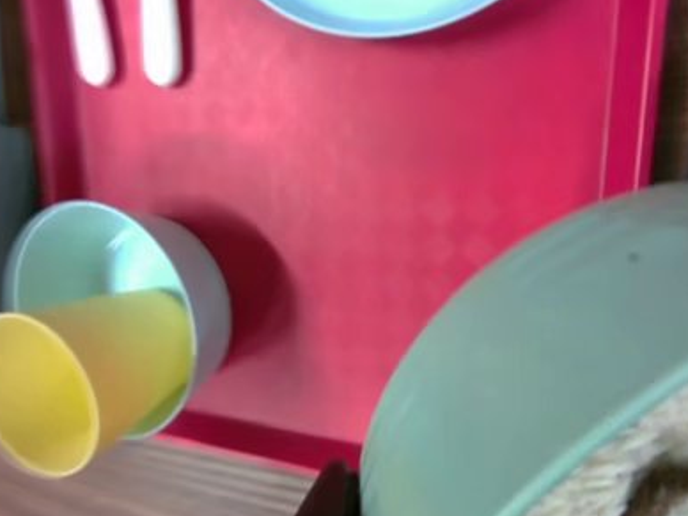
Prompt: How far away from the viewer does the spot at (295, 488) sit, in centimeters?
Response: 31.0

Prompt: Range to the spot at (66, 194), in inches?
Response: 12.9

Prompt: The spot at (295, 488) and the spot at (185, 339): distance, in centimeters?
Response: 10.5

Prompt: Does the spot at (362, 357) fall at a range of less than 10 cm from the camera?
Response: No.

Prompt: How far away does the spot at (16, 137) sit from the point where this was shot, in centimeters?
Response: 33.8

